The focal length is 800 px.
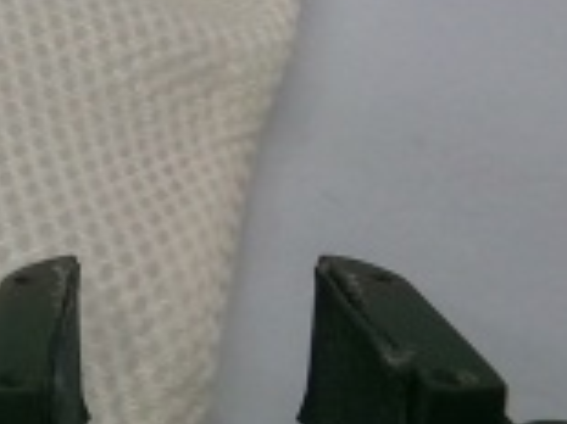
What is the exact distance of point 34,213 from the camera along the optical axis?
0.141m

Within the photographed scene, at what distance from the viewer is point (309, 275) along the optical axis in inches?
6.37

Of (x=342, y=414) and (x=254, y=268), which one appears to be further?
(x=254, y=268)

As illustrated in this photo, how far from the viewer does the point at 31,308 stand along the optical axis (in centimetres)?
8.4

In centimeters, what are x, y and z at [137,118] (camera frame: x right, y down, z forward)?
(-3.0, -1.9, 16.5)

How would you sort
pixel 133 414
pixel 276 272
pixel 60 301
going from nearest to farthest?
pixel 60 301
pixel 133 414
pixel 276 272

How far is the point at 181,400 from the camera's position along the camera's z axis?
0.414 feet

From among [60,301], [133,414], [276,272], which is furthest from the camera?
[276,272]

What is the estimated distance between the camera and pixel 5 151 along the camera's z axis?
148 mm

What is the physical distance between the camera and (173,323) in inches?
5.34

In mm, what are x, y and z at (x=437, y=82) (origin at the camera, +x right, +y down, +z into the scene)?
(34, -29, 193)

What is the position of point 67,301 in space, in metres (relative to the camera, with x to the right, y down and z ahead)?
(-0.025, 0.010, 0.088)

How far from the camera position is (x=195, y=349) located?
5.28 inches

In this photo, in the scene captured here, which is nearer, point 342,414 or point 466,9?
point 342,414

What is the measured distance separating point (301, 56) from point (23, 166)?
0.253 ft

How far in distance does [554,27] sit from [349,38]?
48mm

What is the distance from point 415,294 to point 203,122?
3.42 inches

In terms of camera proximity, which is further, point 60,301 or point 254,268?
point 254,268

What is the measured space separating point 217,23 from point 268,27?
0.57 inches

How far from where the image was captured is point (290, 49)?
0.195 metres

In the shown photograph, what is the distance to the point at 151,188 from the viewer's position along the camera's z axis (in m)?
0.156

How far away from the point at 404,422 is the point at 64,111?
0.353ft

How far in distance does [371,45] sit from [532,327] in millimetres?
78
